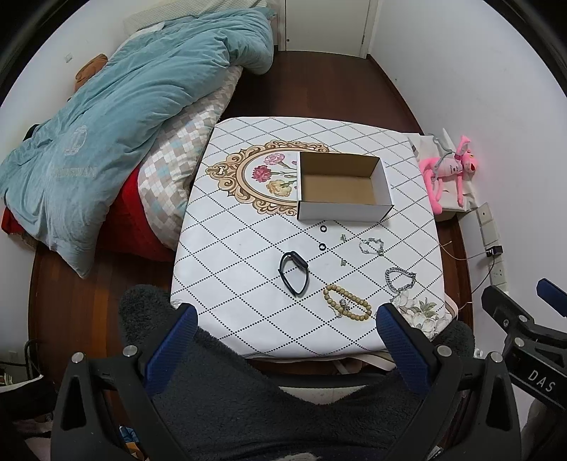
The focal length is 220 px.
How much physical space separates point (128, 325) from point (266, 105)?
55.27 inches

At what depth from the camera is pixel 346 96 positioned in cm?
129.0

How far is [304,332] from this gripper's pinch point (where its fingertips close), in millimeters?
261

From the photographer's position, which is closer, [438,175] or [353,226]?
[353,226]

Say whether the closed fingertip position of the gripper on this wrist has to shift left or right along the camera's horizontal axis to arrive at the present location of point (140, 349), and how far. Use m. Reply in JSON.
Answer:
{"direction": "left", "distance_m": 0.058}

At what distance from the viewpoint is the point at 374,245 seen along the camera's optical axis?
414 millimetres

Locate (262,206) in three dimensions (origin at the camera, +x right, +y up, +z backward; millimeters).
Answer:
(-48, 70, -445)

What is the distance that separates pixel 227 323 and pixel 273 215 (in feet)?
0.746

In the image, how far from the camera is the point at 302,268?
0.399 m

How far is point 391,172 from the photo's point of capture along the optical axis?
0.482 m

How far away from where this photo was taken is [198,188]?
461 millimetres

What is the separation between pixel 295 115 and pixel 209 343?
130.0 cm

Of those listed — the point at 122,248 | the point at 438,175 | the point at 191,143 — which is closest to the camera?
the point at 191,143

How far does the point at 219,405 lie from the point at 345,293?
0.288 metres

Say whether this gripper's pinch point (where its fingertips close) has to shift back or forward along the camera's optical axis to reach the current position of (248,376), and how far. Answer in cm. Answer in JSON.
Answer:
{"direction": "forward", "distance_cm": 16.7}

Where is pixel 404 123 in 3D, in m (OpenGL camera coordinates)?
(0.839, 0.829, -1.207)

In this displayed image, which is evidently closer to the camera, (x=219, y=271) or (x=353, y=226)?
(x=219, y=271)

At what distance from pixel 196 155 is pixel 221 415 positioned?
0.576 m

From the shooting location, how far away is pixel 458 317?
0.763 meters

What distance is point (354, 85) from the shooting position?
1363 millimetres

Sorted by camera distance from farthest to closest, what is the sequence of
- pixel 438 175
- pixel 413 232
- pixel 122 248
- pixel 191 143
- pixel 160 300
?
pixel 438 175 > pixel 122 248 > pixel 191 143 > pixel 413 232 > pixel 160 300

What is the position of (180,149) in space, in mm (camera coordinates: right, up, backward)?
(-273, 236, -480)

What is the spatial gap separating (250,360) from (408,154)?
25.37 inches

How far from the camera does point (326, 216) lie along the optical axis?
416 mm

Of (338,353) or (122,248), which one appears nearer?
(338,353)

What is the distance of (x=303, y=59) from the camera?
5.044 feet

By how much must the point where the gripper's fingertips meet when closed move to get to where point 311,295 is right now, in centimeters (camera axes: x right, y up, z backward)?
(4.7, -6.4, -25.0)
